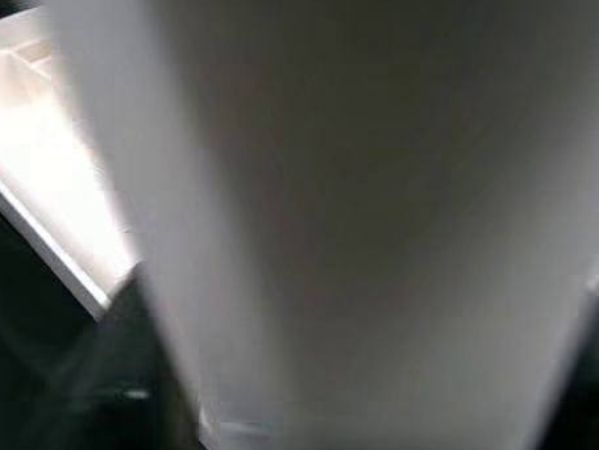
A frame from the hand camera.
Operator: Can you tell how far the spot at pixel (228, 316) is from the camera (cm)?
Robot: Along the camera's viewing axis, the spot at pixel (228, 316) is 7.1 cm out.
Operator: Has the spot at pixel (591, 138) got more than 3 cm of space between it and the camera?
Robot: Yes
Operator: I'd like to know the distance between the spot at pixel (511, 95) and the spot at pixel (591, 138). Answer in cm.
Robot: The segment joining the spot at pixel (511, 95) and the spot at pixel (591, 138) has a length of 1.1 cm.
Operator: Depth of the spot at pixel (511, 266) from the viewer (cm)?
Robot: In camera coordinates, the spot at pixel (511, 266) has a depth of 6.2 cm.
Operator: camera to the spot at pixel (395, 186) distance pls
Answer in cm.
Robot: The picture puts the spot at pixel (395, 186) at a depth of 5.5 cm.
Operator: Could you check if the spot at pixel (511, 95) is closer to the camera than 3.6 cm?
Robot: No
